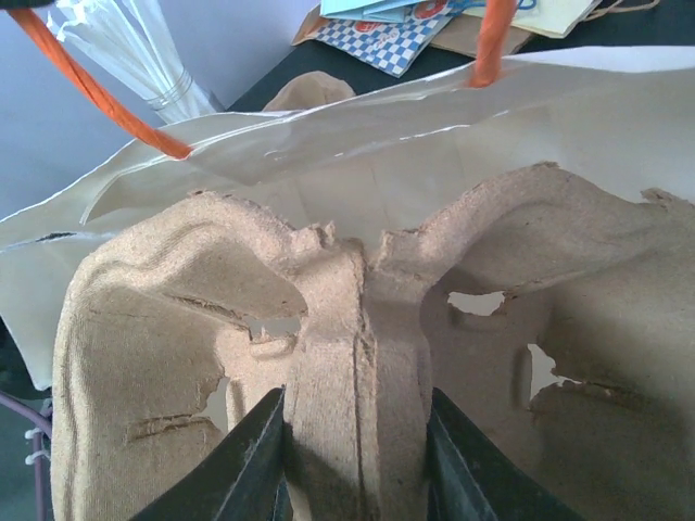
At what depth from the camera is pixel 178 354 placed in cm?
13.4

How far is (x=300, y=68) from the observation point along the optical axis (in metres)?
0.610

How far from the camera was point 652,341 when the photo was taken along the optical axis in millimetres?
111

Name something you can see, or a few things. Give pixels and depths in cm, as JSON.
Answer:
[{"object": "tray", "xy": [348, 315], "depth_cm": 7.5}]

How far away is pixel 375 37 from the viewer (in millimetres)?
551

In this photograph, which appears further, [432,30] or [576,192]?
[432,30]

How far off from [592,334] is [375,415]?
86 millimetres

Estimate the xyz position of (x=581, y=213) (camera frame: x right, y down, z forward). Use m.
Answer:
(0.049, -0.010, 0.086)

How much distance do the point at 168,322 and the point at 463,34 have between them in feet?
1.679

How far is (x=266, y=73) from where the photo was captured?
0.695 metres

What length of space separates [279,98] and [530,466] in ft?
1.489

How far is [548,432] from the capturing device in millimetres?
131

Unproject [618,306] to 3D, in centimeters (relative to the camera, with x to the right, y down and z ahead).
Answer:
(7.4, 1.2, 11.2)

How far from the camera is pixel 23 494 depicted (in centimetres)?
42.8

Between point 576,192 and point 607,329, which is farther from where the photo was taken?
point 607,329

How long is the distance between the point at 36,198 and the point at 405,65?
53.8cm

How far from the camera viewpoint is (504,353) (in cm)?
12.5

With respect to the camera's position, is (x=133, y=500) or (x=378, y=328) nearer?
(x=378, y=328)
